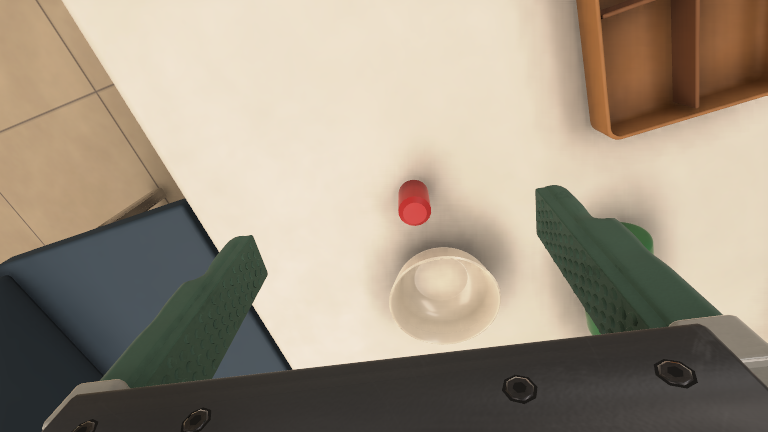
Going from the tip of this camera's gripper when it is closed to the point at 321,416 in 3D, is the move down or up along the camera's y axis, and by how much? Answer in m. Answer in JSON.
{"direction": "down", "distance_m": 0.023}

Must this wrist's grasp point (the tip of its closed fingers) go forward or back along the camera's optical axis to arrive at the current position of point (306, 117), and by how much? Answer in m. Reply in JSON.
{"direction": "forward", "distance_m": 0.178}

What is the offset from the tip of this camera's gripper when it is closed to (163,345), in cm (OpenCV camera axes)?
(-6.2, 2.7, -5.1)

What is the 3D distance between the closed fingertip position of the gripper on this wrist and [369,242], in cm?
23.4

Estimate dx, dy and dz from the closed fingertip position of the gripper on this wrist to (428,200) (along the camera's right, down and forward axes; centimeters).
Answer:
(3.5, -2.0, 17.4)

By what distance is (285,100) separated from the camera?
0.33 m

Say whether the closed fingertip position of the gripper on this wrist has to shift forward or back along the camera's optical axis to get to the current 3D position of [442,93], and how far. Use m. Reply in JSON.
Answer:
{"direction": "forward", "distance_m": 0.165}

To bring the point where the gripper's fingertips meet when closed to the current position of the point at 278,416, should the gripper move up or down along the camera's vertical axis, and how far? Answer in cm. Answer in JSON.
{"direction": "down", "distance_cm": 2.4}

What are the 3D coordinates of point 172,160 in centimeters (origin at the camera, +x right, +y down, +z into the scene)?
(-19.5, -5.1, 35.4)

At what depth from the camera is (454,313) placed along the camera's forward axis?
40.0cm

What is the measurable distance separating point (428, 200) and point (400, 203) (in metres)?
0.02

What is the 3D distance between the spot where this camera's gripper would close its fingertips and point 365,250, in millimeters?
239

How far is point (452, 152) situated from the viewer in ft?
1.11

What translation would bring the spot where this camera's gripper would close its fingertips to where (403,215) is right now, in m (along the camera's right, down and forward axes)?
(0.013, -0.008, 0.170)

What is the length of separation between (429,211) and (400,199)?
2.7 centimetres

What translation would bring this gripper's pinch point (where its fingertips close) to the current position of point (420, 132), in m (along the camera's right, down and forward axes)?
(0.028, -0.080, 0.180)

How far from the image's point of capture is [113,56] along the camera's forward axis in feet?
1.03

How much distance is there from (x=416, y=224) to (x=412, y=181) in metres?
0.04

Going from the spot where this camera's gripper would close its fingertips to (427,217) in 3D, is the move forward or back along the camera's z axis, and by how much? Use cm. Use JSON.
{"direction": "forward", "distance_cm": 17.2}

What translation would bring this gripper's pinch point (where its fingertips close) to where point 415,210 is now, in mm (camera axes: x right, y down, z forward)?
(23, -12, 168)
